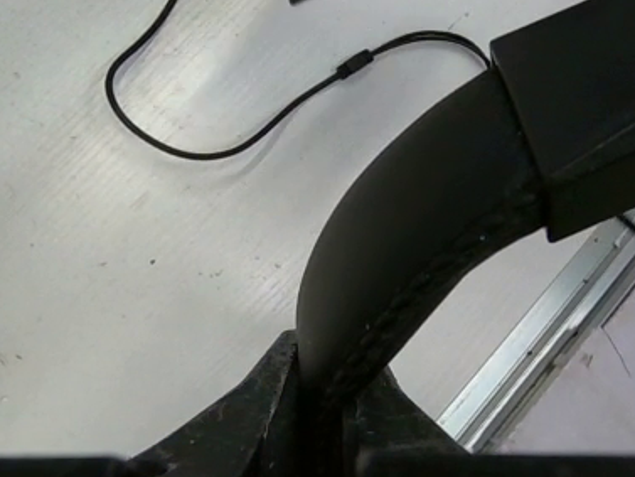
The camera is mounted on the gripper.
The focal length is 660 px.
Can you measure the metal rail at pixel 570,322 to point 208,155? Answer in a sentence.

The actual distance between the metal rail at pixel 570,322 and point 208,155 is close to 24.6 centimetres.

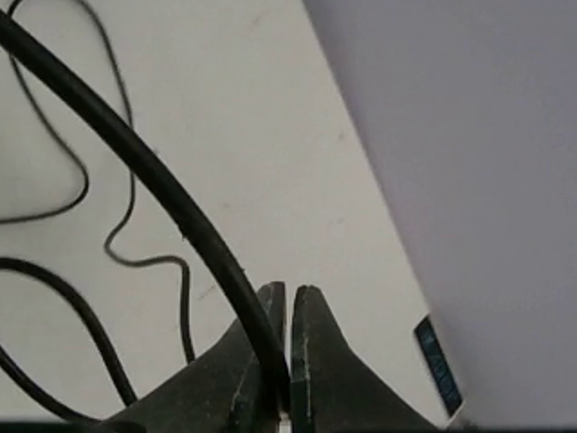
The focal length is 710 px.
Can you measure point 424,311 to point 494,316? Answer in a sentence.

The actual distance between point 424,311 and point 494,316 is close to 7.3 centimetres.

